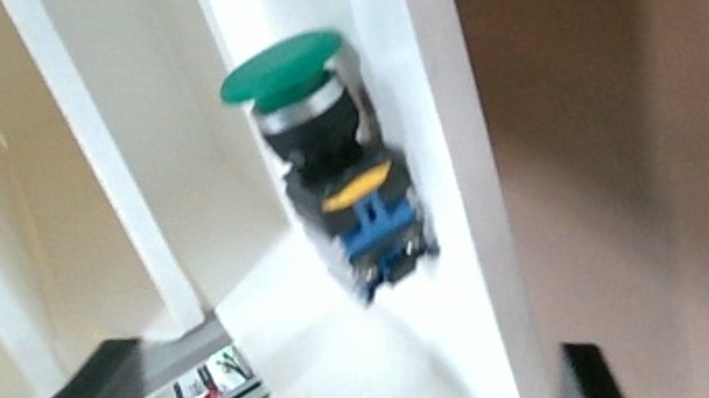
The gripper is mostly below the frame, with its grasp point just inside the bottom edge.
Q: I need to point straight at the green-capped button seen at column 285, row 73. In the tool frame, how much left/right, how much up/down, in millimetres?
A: left by 31 millimetres; up by 58 millimetres
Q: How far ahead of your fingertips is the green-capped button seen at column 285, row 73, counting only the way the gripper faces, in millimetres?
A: about 130 millimetres
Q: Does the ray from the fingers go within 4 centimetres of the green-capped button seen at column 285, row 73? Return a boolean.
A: false
